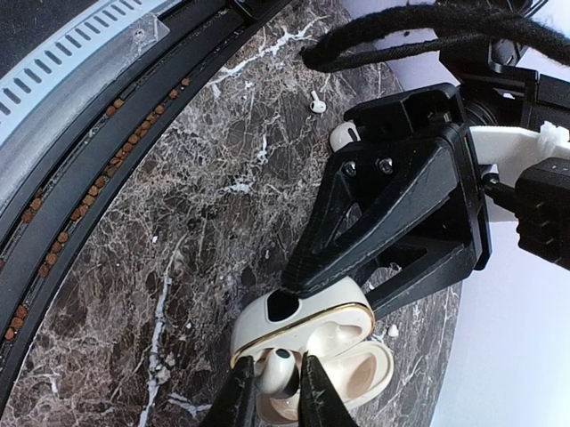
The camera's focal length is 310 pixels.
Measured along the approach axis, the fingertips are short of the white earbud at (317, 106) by 0.299 m.
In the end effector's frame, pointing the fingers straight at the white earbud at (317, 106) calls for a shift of 0.046 m to the right and 0.055 m up.
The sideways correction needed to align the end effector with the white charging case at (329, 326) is 0.017 m to the right.
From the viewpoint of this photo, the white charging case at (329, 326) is 0.095 m away.
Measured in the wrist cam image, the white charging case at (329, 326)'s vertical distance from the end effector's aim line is 0.013 m up.
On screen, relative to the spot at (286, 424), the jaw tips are higher.
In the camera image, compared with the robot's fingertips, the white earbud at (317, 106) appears higher.
